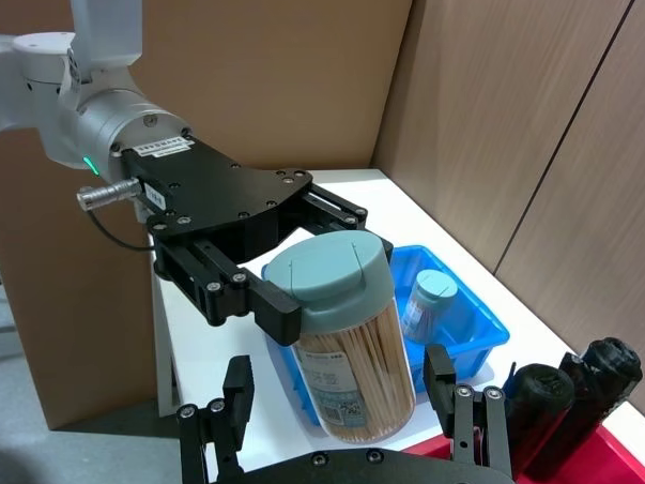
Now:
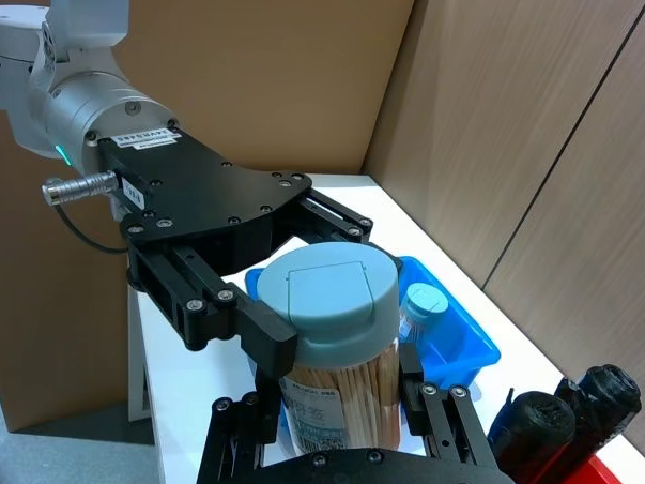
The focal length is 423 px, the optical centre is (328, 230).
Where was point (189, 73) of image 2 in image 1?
[199, 80]
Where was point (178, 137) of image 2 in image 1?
[191, 144]
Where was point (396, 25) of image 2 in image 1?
[396, 19]
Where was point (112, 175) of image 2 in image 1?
[136, 181]
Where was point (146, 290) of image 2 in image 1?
[171, 279]
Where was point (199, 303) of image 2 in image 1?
[217, 285]
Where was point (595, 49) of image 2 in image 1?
[592, 31]
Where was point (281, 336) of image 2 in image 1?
[287, 309]
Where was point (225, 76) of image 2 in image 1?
[233, 80]
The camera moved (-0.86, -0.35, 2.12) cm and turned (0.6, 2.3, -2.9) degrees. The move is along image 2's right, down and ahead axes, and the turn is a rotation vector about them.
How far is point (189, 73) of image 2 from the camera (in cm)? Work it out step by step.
Same point in image 1: (199, 80)
Lens distortion: small
Without the rotation = (199, 80) rotated by (-0.6, -2.3, 2.9) degrees = (188, 76)
Disparity in y = 76 - 73 = 3 px, too small to triangulate
Estimated depth ~ 66.3 cm
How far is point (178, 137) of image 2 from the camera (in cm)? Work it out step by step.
Same point in image 1: (191, 144)
Lens distortion: small
Without the rotation = (191, 144) rotated by (-0.6, -2.3, 2.9) degrees = (177, 140)
Disparity in y = 140 - 137 = 3 px, too small to triangulate
Estimated depth ~ 22.1 cm
